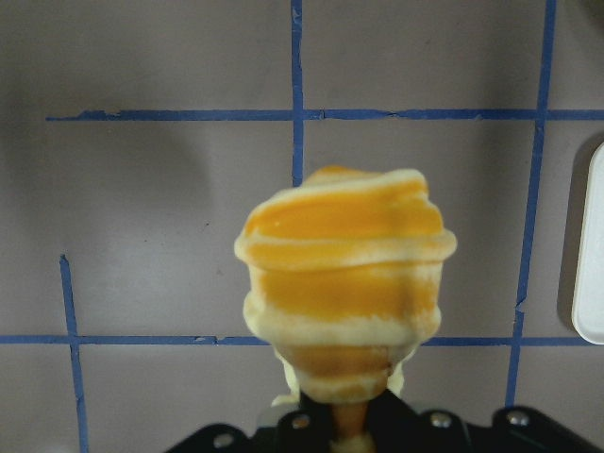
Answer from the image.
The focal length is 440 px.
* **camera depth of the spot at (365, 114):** 42.9cm
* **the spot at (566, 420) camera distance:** 49.4cm
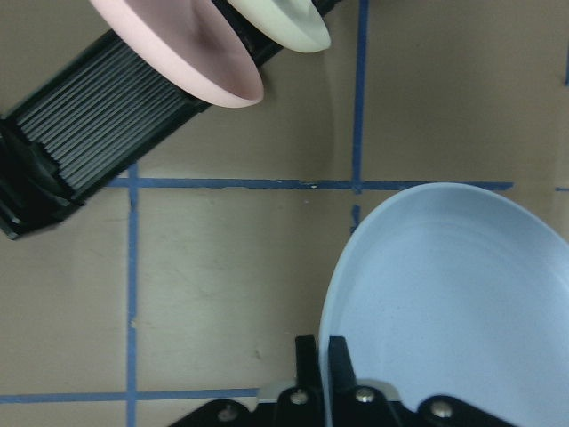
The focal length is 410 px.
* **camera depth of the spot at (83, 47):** 41.1cm
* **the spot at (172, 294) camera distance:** 45.0cm
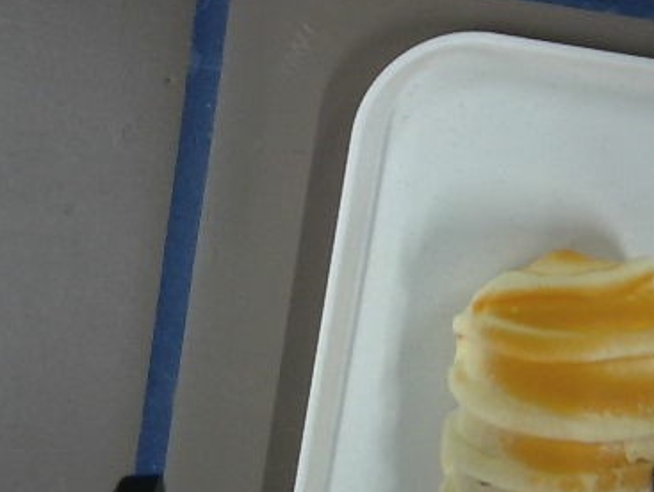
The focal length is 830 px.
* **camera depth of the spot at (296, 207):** 25.8cm
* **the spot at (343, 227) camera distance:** 25.4cm
